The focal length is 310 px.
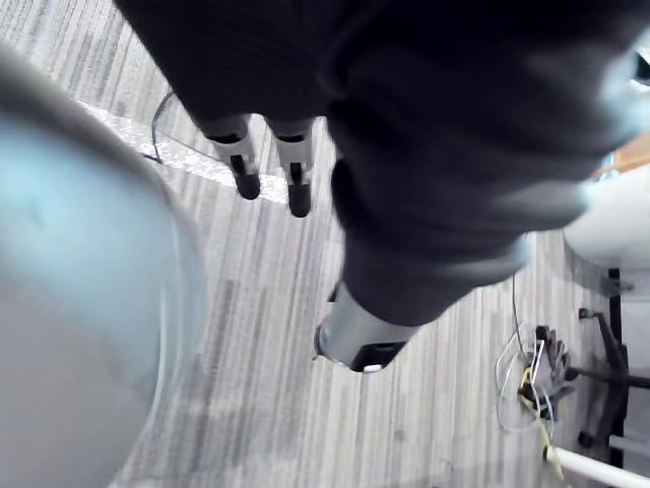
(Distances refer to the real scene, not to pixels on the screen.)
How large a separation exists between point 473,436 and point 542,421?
1.447 feet

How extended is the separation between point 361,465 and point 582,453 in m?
1.275

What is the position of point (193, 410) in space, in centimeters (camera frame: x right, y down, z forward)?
(-25.7, 28.6, 56.8)

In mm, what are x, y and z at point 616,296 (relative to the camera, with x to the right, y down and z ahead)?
(1566, 231, 1704)

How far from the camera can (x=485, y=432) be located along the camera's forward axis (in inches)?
40.24

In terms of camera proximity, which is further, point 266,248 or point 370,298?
point 266,248

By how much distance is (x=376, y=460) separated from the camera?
2.598 feet

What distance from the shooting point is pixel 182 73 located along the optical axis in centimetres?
7.8

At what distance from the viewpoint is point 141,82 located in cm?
50.8

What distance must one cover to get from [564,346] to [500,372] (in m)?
0.452

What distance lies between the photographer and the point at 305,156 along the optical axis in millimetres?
159

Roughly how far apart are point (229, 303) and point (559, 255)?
144.2cm

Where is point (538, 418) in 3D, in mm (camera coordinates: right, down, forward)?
(796, 635, 1201)

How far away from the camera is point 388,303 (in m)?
0.085

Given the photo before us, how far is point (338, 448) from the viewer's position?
2.411ft

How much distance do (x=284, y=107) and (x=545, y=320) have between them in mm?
1522

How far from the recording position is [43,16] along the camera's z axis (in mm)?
440

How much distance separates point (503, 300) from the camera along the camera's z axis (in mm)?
1125

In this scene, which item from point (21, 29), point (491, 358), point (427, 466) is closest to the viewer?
point (21, 29)

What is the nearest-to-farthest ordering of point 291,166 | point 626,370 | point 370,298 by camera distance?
point 370,298 < point 291,166 < point 626,370

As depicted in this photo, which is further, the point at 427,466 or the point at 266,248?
the point at 427,466

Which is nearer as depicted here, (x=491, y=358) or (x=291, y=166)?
(x=291, y=166)

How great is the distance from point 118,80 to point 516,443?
4.964ft
